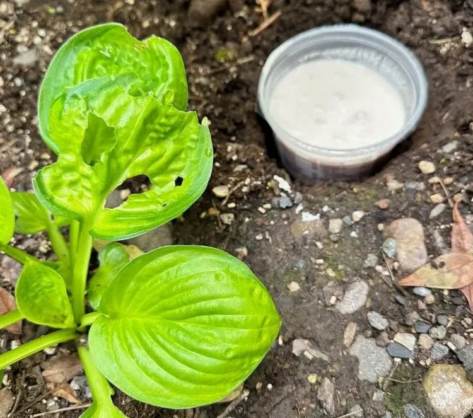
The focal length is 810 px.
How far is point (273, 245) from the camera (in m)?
0.527
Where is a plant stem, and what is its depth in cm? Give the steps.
Location: (81, 272)
Edge pixels: (76, 321), (85, 224)
Span in pixels = √((85 - 76)² + (321 - 224)²) = 97 px
Actual span ≈ 5.7 cm
Distance from the camera = focal length · actual span / span in pixels = 810 · 5.7 / 97 = 47.6 cm
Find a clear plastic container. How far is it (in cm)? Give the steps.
Location: (356, 52)
Edge pixels: (289, 172), (388, 36)
Span in pixels = √((388 - 289)² + (172 - 36)²) = 168 px
Actual span ≈ 12.6 cm
Distance from the camera = focal length · actual span / span in pixels = 810 · 12.6 / 168 = 60.8 cm
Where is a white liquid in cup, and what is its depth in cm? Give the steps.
Location: (337, 105)
Edge pixels: (270, 96), (405, 113)
Span in pixels = √((405 - 270)² + (113 - 96)²) = 136 px
Actual span ≈ 10.5 cm
Distance from the camera = focal length · actual span / span in pixels = 810 · 10.5 / 136 = 62.5 cm
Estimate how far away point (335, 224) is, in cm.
53.2
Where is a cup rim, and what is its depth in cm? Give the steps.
Location: (369, 36)
Edge pixels: (258, 84), (427, 90)
Span in pixels = √((427 - 258)² + (90 - 84)²) = 169 px
Actual span ≈ 12.4 cm
Distance from the camera = focal length · actual span / span in pixels = 810 · 12.4 / 169 = 59.4 cm
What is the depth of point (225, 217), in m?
0.546
